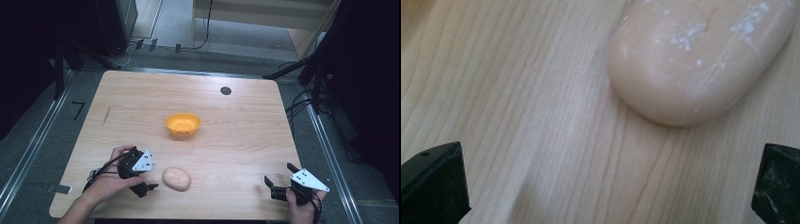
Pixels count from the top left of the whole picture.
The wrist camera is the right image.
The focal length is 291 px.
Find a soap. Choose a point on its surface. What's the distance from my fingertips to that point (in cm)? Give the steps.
Where the fingertips would meet: pixel (605, 153), depth: about 11.2 cm
Soap: pixel (700, 51), depth: about 10.6 cm
Ahead = object depth - fingertip depth = 10.6 - 11.2 = -0.6 cm
Right of the fingertips: about 3.5 cm
Down from the fingertips: about -3.8 cm
Distance = sqrt(ahead^2 + right^2 + down^2) = sqrt((-0.6)^2 + 3.5^2 + (-3.8)^2) = 5.2 cm
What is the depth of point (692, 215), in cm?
11.5
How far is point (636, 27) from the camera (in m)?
0.115
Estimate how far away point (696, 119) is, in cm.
11.2
